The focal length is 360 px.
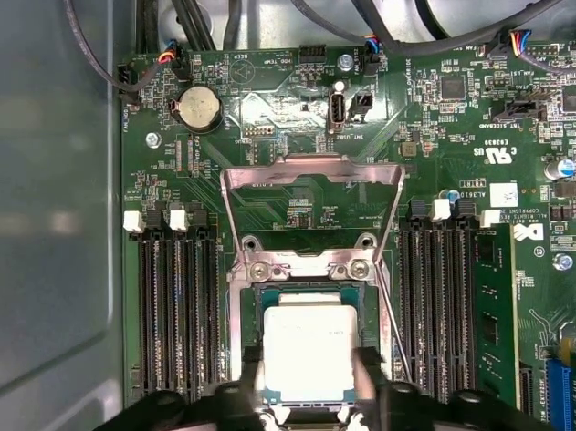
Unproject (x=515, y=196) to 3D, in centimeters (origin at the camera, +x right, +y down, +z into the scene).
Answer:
(10.9, -0.9, 17.1)

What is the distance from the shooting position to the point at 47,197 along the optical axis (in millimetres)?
128

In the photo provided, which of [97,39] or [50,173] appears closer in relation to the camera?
[50,173]

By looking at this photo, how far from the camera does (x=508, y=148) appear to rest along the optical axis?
173 millimetres

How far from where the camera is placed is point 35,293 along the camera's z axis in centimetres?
12.0

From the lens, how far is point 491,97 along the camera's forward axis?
174 mm

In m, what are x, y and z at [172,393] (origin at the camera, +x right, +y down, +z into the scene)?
(-0.032, 0.050, 0.100)

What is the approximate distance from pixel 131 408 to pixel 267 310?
0.079 meters

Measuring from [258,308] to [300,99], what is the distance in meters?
0.102

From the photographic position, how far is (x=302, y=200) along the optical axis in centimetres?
17.4

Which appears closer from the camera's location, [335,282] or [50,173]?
[50,173]

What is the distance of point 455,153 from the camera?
0.569 feet

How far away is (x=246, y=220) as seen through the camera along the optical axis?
174 millimetres

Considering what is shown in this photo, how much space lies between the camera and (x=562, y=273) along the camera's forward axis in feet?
0.556

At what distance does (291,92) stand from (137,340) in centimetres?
14.1

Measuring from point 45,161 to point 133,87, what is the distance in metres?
0.056

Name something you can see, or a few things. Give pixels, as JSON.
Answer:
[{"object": "cpu cover", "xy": [310, 168]}]
